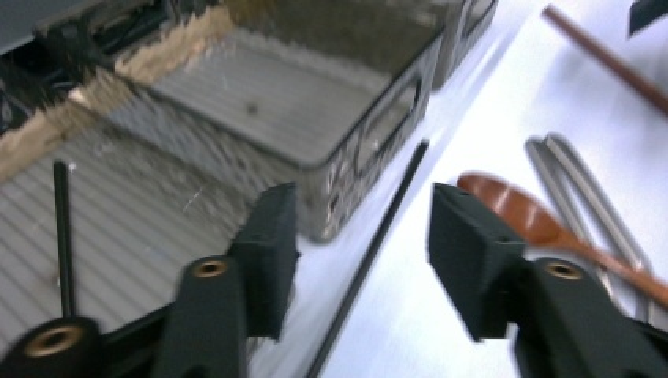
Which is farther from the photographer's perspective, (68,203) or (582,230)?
(68,203)

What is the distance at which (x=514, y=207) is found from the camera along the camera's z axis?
8.29 inches

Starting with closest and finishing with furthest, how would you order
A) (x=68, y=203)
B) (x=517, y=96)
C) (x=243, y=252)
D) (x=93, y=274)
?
(x=243, y=252) < (x=93, y=274) < (x=68, y=203) < (x=517, y=96)

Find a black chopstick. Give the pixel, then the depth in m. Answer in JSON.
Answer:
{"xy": [371, 252], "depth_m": 0.214}

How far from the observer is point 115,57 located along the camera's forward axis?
0.993ft

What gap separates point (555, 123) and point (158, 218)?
311mm

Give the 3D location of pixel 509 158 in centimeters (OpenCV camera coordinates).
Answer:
(13.1, -2.3, 25.4)

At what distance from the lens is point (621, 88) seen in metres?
0.295

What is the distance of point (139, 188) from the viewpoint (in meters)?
0.249

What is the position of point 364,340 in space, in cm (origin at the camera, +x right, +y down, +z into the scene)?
(1.6, 8.2, 18.4)

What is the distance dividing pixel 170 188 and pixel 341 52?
0.609 ft

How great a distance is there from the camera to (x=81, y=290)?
20.5 cm

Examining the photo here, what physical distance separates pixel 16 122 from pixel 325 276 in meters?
0.264

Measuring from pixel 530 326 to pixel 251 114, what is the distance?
269 millimetres

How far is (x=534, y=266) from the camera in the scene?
0.067 meters

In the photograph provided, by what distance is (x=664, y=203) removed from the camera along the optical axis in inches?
8.89

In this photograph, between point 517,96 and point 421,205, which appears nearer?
point 421,205

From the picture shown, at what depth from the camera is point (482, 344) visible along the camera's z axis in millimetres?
180
